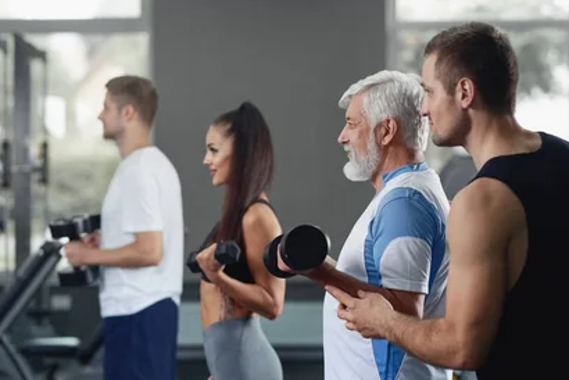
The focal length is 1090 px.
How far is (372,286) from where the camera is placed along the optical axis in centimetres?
158

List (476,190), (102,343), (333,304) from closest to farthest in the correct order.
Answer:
(476,190) < (333,304) < (102,343)

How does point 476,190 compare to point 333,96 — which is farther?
point 333,96

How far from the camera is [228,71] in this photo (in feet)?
25.9

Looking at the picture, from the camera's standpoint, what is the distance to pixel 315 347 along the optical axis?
543 centimetres

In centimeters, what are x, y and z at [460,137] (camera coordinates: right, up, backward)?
(24, 7, -148)

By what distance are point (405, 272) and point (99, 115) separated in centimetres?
157

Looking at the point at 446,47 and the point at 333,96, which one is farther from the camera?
the point at 333,96

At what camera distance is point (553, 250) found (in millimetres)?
1404

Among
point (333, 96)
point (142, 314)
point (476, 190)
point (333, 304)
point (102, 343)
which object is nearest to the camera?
point (476, 190)

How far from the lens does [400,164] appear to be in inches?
70.6

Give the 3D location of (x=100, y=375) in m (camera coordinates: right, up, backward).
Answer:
(-0.81, -0.81, -4.80)

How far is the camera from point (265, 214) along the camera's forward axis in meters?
2.52

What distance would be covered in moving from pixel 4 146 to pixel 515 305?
445 cm

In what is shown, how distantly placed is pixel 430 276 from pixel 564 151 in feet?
1.16

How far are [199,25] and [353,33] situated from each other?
1116 millimetres

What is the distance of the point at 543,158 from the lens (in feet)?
4.66

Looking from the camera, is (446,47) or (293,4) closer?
(446,47)

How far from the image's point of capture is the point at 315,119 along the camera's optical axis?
7.86 meters

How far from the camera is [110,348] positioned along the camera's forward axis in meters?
2.91

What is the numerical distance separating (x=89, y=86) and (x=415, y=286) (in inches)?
280

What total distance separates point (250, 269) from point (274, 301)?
94 millimetres

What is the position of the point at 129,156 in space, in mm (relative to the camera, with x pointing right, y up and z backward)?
(-419, 92, -2956)
